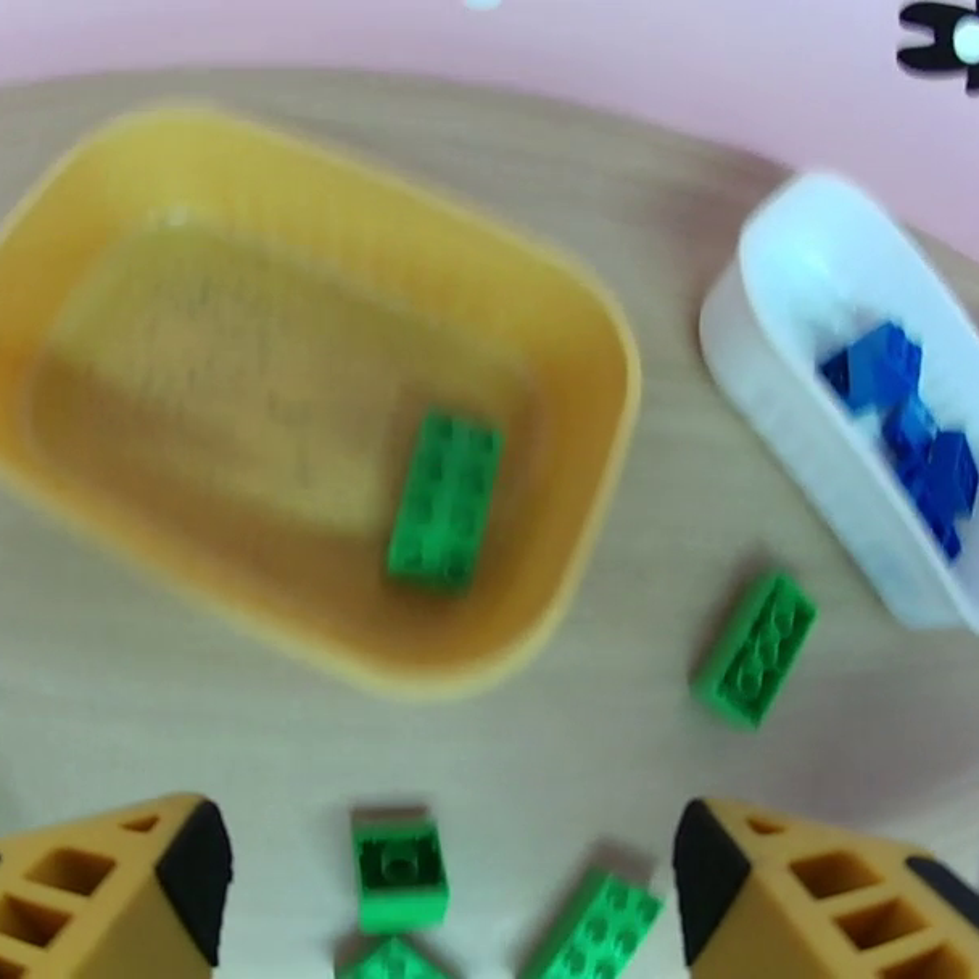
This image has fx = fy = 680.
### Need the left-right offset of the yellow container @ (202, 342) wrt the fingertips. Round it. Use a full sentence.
The lateral shift required before the jaws line up with the yellow container @ (202, 342) is 10 cm left.

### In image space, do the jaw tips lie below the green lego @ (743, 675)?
Yes.

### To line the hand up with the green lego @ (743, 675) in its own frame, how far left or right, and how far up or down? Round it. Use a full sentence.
It's 12 cm right and 10 cm down in the gripper's frame.

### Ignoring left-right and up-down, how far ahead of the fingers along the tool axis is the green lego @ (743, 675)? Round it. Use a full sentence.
The forward offset of the green lego @ (743, 675) from the gripper's fingertips along the gripper's axis is 14 cm.

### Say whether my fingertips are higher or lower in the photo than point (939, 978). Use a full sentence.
The fingertips are higher in the photo.

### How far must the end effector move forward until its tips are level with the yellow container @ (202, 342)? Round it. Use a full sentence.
The along-axis distance from the fingertips to the yellow container @ (202, 342) works out to 21 cm.

